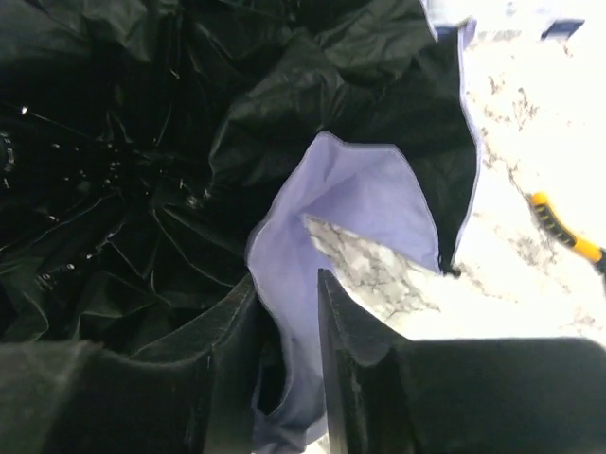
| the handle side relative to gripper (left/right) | right |
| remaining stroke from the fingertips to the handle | 148 millimetres |
